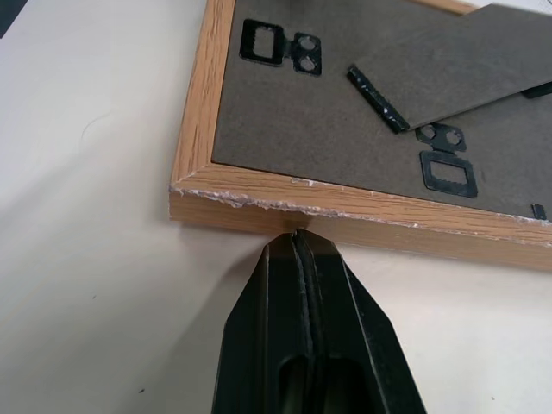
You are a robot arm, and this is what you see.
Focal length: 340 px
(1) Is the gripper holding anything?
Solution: No, its jaws look closed with nothing between them, and their tips are by the frame's lower edge.
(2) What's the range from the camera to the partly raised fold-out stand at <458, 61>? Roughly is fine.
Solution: Maybe 5 inches.
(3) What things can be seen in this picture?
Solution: A wood-edged picture frame lying face down with a grey back, black metal hangers and a stand, on a white surface, plus the black gripper.
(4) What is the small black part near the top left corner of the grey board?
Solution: A metal hanging bracket
